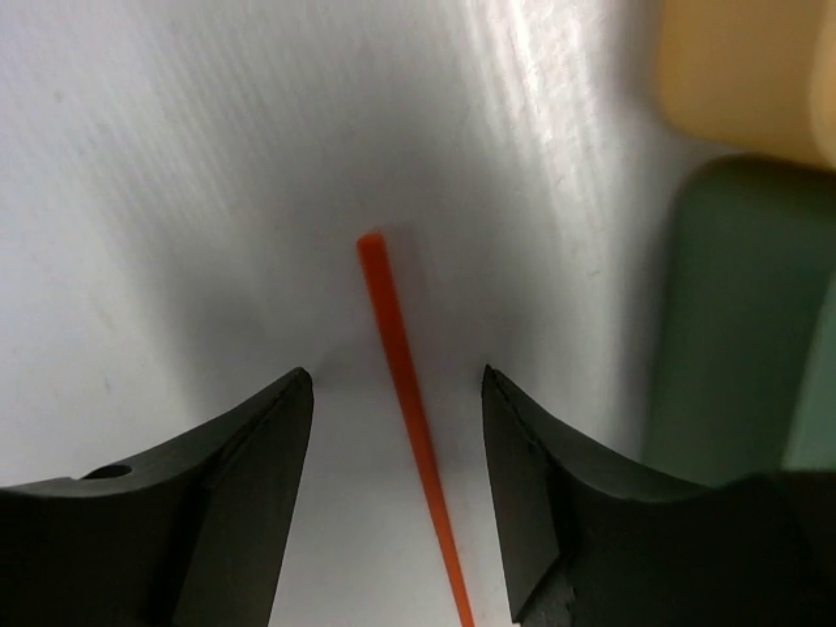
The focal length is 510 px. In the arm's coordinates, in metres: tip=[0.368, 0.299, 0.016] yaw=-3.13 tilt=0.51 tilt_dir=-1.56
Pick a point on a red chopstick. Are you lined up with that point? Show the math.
Red chopstick: pixel (389, 328)
Spot straight below the gripper: (396, 376)
Gap right in the image: about -0.002 m
Gap up in the image: about 0.016 m
Image right, in the arm's axes = (cos(yaw), sin(yaw)) = (cos(-3.13), sin(-3.13)) = (-1.000, -0.012)
Image up, in the arm's axes = (-sin(yaw), cos(yaw)) = (0.012, -1.000)
Move = gap right * image right + gap up * image up = -0.002 * (-1.000, -0.012) + 0.016 * (0.012, -1.000) = (0.002, -0.016) m
Target = tip + move = (0.368, 0.299) + (0.002, -0.016) = (0.370, 0.283) m
Length of the move = sqrt(0.002^2 + (-0.016)^2) = 0.016 m
Lined up (within 0.02 m)? 0.016 < 0.02, so yes
